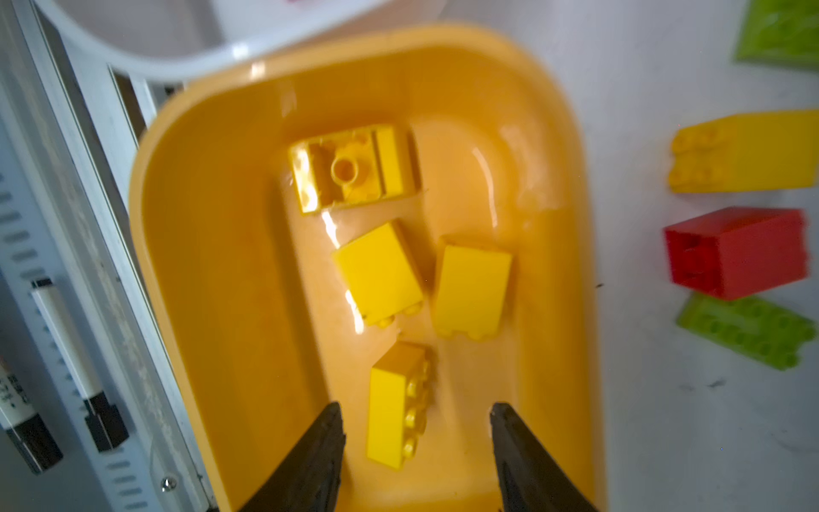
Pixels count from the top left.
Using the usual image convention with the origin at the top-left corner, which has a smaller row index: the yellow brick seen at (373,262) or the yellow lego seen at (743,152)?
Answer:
the yellow lego
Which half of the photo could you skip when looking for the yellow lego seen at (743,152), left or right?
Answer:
left
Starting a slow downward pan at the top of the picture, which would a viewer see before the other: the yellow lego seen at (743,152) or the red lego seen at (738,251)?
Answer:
the yellow lego
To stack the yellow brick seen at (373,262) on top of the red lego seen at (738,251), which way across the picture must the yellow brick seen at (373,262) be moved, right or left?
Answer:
right
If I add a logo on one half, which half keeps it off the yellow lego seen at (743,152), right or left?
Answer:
left
